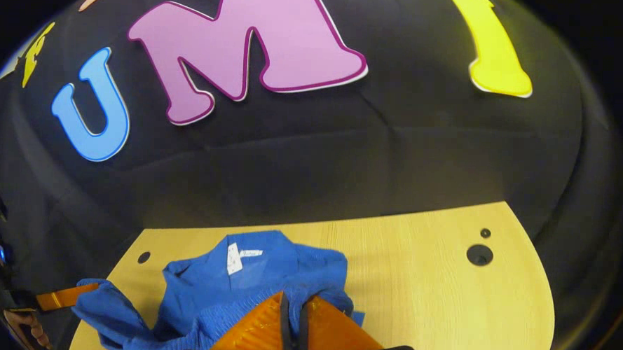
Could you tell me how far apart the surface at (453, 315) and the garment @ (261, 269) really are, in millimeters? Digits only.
352
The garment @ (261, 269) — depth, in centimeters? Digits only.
37.8
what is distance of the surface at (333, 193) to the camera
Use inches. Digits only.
16.9
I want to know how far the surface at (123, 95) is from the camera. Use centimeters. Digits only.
31.0
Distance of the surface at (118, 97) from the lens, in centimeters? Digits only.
31.1
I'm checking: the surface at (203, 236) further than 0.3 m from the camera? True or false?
True.
